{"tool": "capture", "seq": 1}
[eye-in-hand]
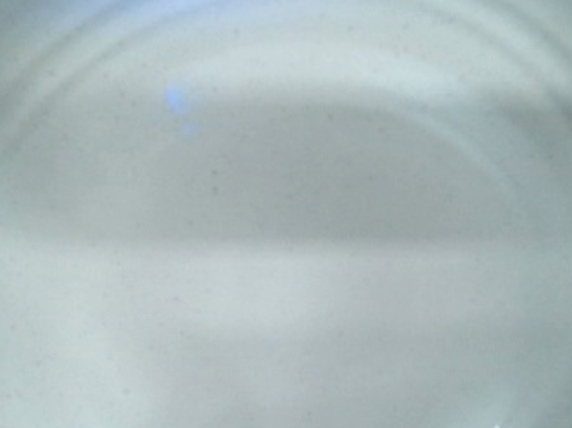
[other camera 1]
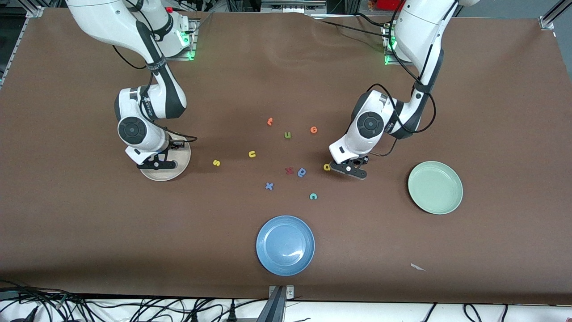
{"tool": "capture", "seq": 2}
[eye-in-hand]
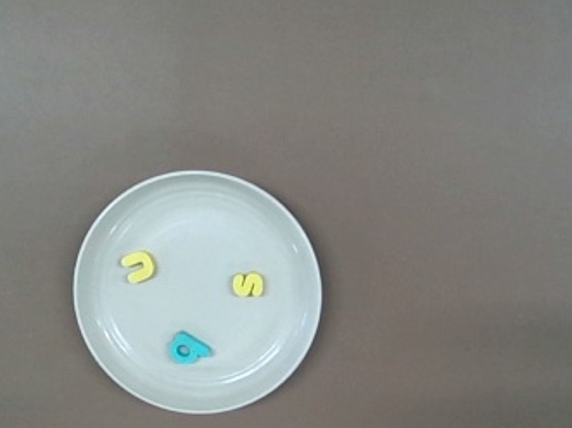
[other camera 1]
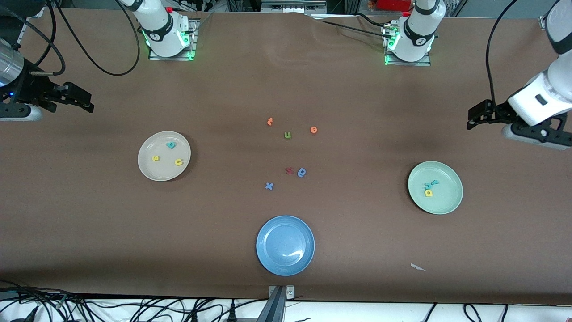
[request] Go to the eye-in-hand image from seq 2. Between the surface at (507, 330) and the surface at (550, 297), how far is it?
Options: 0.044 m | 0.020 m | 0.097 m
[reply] 0.044 m
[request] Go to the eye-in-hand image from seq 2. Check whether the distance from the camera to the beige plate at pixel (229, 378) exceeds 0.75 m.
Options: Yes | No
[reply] No
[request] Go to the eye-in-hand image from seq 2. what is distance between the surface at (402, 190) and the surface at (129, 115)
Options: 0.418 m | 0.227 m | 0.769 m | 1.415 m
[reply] 0.227 m
